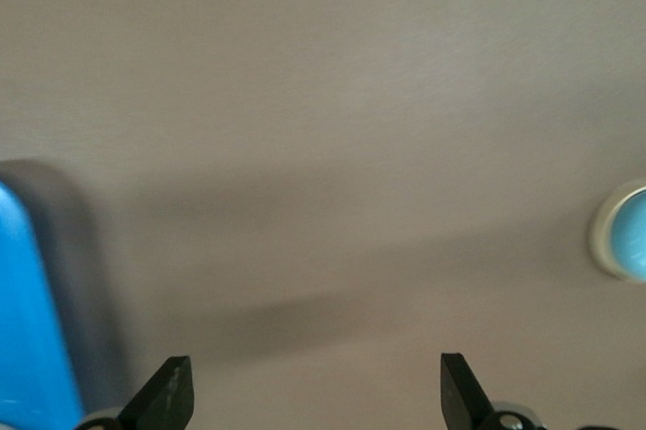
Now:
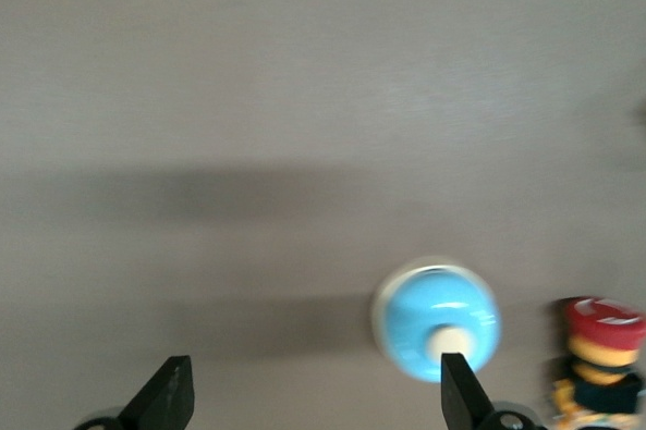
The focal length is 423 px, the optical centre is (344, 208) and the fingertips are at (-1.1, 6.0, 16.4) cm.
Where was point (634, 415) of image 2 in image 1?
out of view
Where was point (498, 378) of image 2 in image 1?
out of view
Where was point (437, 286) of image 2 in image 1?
out of view
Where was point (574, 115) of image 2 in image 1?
out of view
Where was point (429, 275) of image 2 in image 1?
[644, 195]
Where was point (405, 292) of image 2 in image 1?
[632, 212]
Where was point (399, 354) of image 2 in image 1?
[636, 264]
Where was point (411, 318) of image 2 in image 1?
out of view
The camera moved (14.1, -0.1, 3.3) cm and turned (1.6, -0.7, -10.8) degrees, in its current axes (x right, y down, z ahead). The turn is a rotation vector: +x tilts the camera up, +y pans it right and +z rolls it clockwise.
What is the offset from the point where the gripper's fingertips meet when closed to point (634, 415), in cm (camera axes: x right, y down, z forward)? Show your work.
Same point in image 1: out of view, so can't triangulate
Depth ≈ 21.8 cm
Right of the camera ≈ 15.1 cm
Down from the camera ≈ 10.8 cm
From the fingertips = (right, down, depth) − fingertips = (15.1, 10.8, 21.8) − (-1.1, 6.0, 16.4) = (16.2, 4.8, 5.4) cm
Between the fingers? no
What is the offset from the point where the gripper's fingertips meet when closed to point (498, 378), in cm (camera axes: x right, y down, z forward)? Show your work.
Same point in image 1: out of view, so can't triangulate
Depth ≈ 24.4 cm
Right of the camera = (x − centre x) × depth / focal length = (498 − 344) × 24.4 / 423 = 8.9 cm
Down from the camera = (y − centre y) × depth / focal length = (378 − 208) × 24.4 / 423 = 9.8 cm
From the fingertips = (right, down, depth) − fingertips = (8.9, 9.8, 24.4) − (-1.1, 6.0, 16.4) = (10.0, 3.8, 8.0) cm
Between the fingers? no
